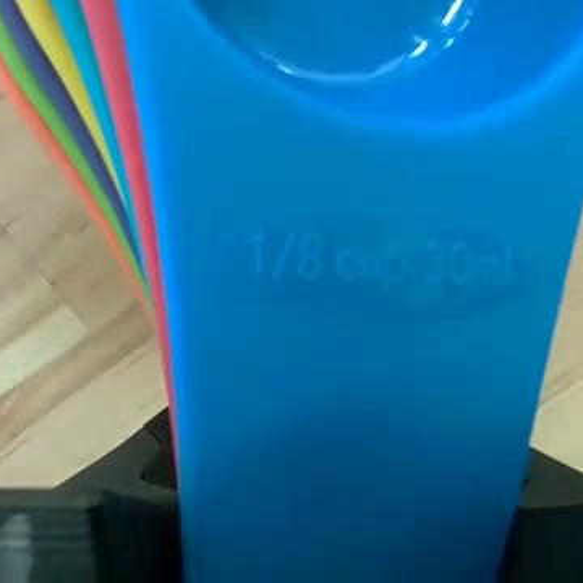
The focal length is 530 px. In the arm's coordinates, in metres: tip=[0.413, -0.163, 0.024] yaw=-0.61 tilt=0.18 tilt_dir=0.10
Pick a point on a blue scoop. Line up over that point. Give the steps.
Blue scoop: pixel (373, 130)
Spot straight below the gripper: (285, 340)
Offset right in the picture: about -0.008 m (as if seen from straight overhead; perspective puts the point's pixel right of the landing spot)
Offset up in the picture: about 0.047 m
Picture right, in the arm's axes = (cos(yaw), sin(yaw)) = (cos(-0.61), sin(-0.61)) = (0.820, -0.573)
Picture up, in the arm's axes = (-sin(yaw), cos(yaw)) = (0.573, 0.820)
Move = offset right * picture right + offset up * picture up = -0.008 * (0.820, -0.573) + 0.047 * (0.573, 0.820) = (0.020, 0.043) m
New position = tip + move = (0.413, -0.163) + (0.020, 0.043) = (0.433, -0.120) m
Distance to move = sqrt(0.020^2 + 0.043^2) = 0.047 m
Lined up to begin with (within 0.02 m)? 0.047 >= 0.02, so no
